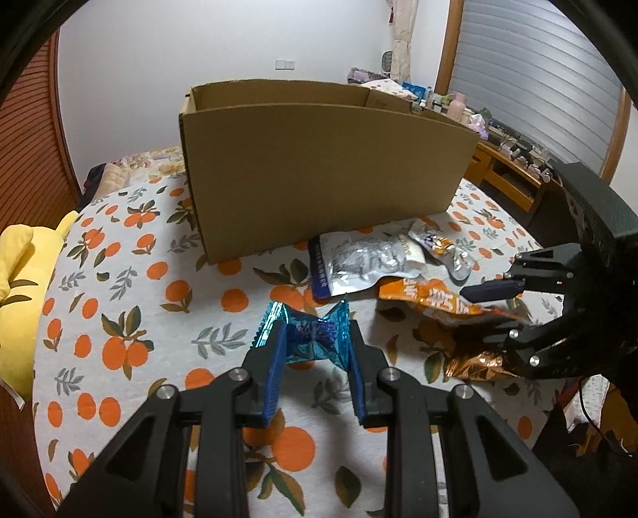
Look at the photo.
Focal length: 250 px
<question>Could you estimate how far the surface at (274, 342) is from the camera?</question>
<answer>10.0 cm.</answer>
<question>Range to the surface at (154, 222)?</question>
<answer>22.1 cm.</answer>
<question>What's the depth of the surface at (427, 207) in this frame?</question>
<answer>27.4 cm.</answer>
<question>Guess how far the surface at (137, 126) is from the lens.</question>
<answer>127.7 cm.</answer>
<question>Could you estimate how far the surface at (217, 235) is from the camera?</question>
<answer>17.3 cm.</answer>
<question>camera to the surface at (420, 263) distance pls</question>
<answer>20.4 cm.</answer>
